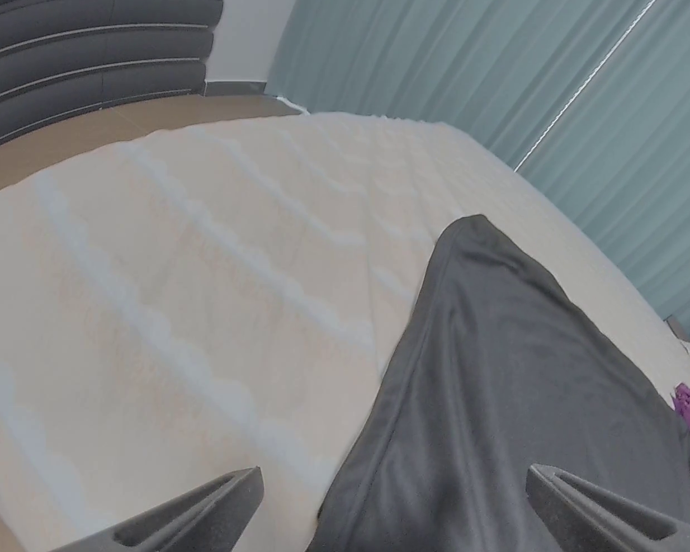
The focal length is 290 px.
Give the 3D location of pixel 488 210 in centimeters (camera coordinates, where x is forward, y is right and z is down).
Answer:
(46.6, 24.4, -12.2)

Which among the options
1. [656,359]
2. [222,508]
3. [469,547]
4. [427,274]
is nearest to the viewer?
[222,508]

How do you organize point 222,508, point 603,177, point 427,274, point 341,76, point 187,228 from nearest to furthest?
point 222,508, point 187,228, point 427,274, point 603,177, point 341,76

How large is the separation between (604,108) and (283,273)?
1650 millimetres

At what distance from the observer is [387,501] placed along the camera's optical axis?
0.319ft

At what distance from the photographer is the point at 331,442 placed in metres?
0.120

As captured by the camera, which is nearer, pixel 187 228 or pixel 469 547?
pixel 469 547

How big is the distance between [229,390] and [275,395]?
21 mm

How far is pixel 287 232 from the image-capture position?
0.709 ft

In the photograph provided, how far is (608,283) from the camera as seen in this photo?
0.607 metres

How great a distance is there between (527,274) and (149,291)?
0.367 meters

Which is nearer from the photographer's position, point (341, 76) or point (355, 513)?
point (355, 513)

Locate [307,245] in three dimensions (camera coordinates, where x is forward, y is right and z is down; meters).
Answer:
(0.214, -0.027, -0.022)

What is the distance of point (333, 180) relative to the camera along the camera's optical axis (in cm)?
29.8

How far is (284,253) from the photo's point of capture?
19.9cm

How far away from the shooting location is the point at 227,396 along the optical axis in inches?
4.72

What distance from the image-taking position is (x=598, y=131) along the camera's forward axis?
1.011 meters

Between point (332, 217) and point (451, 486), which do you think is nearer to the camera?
point (451, 486)

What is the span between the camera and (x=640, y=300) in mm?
788

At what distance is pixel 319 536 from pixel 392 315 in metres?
0.139

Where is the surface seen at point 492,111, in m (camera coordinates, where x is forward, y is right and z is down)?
(1.270, 0.697, -0.862)

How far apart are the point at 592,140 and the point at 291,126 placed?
4.897 ft

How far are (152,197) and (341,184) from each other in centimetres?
17.6
